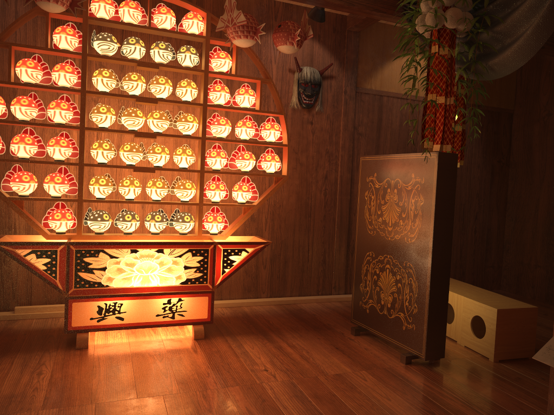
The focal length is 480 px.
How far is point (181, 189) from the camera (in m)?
3.133
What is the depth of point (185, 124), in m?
3.112
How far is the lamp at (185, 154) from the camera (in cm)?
318.4
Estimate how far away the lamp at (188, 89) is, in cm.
316.3
